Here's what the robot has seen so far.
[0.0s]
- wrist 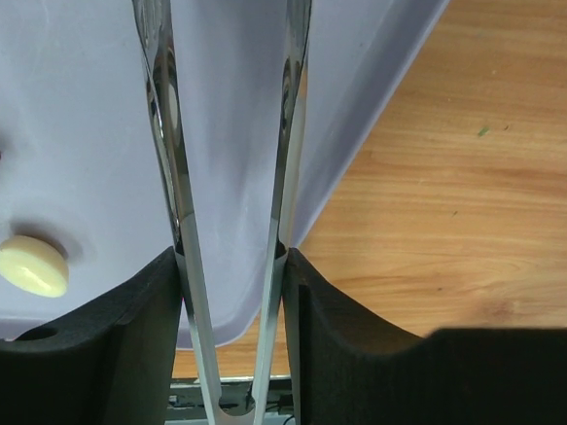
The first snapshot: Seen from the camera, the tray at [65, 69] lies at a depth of 5 inches.
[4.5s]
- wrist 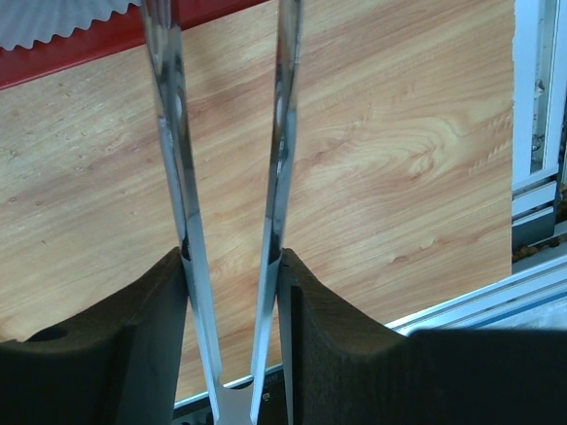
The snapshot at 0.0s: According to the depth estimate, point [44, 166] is 6 inches from the camera.
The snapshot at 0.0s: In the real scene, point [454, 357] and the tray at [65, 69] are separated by 5 inches, point to point.
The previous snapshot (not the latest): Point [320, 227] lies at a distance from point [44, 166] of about 5 inches.
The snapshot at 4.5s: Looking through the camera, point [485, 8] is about 7 inches away.
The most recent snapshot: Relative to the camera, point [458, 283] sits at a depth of 13 inches.
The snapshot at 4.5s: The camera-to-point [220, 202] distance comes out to 9 inches.
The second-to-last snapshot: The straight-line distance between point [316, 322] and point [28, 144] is 5 inches.
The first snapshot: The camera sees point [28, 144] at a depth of 6 inches.
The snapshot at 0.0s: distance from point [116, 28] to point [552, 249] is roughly 10 inches
